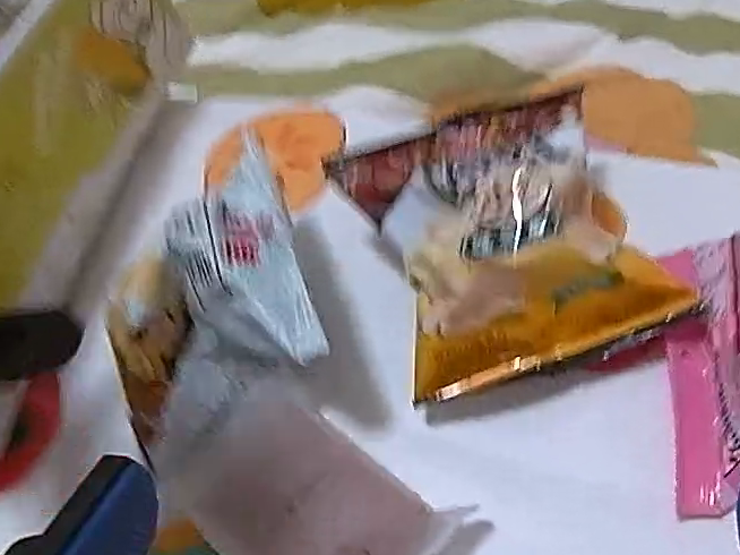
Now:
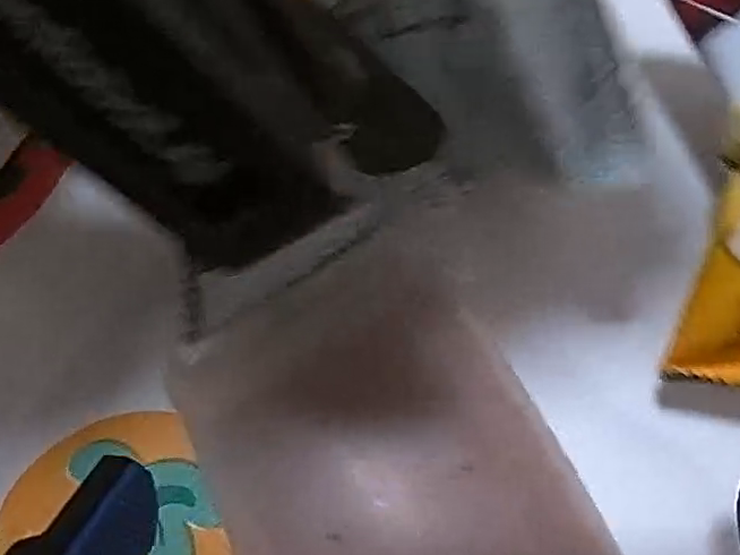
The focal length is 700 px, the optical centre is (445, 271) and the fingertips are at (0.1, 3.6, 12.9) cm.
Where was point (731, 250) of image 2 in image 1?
[423, 330]
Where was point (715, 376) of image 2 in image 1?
[442, 396]
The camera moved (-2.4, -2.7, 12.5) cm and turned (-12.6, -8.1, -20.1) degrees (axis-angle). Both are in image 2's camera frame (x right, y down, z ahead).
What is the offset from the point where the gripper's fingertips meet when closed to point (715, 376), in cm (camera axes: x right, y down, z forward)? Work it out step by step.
Same point in image 1: (442, 396)
Lens distortion: too large to triangulate
Estimated depth: about 12.8 cm
Right of the camera: about 5.3 cm
Down from the camera: about 2.0 cm
Offset = (right, down, depth) - fingertips = (5.3, 2.0, 12.8) - (0.1, 3.6, 12.9) = (5.2, -1.6, -0.1) cm
Between the fingers? no
